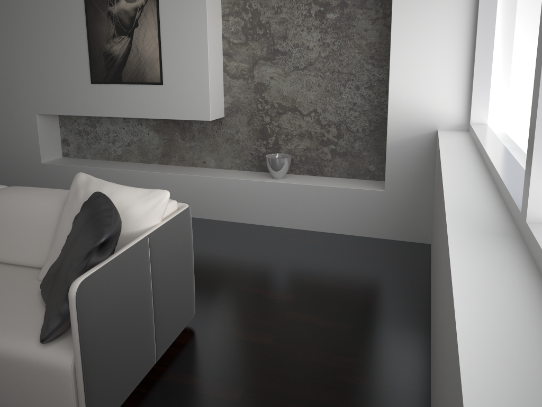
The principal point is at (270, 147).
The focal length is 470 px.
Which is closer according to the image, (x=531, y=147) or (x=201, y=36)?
(x=531, y=147)

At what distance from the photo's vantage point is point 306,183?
149 inches

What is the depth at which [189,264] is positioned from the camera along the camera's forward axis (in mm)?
2355

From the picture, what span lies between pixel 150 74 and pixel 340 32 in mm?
1640

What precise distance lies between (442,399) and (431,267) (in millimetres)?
1852

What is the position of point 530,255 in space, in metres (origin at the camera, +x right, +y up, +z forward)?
(0.69, -0.29, 1.24)

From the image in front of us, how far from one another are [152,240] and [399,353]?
4.23 ft

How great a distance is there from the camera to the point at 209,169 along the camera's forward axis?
4.26 meters

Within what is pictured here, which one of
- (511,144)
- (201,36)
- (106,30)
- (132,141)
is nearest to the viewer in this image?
(511,144)

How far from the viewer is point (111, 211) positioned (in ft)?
6.16

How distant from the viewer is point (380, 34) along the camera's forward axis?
3.62m

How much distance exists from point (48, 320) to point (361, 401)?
1.27m

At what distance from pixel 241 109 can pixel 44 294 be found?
246 centimetres

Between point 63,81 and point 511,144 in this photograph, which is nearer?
point 511,144

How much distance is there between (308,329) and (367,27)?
91.0 inches

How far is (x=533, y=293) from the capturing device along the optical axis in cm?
105

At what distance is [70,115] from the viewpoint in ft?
14.3

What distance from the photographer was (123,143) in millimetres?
4577

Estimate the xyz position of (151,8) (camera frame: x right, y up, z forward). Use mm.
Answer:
(-1002, 1163, 3896)

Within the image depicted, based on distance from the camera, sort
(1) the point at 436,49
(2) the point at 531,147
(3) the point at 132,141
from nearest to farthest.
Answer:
(2) the point at 531,147, (1) the point at 436,49, (3) the point at 132,141

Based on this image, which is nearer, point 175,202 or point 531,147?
point 531,147

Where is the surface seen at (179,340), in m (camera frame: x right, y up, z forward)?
(-0.46, -0.97, 2.35)

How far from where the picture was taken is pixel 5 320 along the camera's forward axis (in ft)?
6.05
